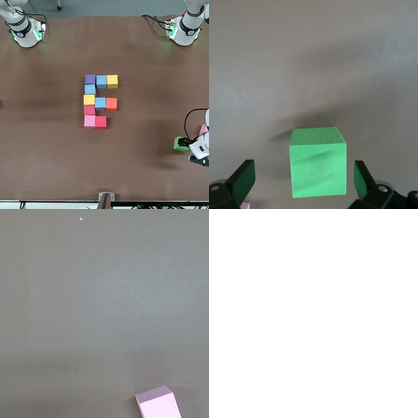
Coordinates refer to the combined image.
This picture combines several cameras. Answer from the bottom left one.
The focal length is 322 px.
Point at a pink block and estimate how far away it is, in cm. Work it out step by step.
Pixel: (159, 410)
Edge pixels: (141, 415), (177, 403)
Apparent size = √((177 − 141)² + (415 − 403)²) = 38 px
Real size ≈ 6.4 cm
Distance = focal length × real size ÷ apparent size = 322 × 6.4 ÷ 38 = 54.2 cm
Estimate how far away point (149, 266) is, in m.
0.586
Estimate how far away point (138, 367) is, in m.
0.606
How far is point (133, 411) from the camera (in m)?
0.615
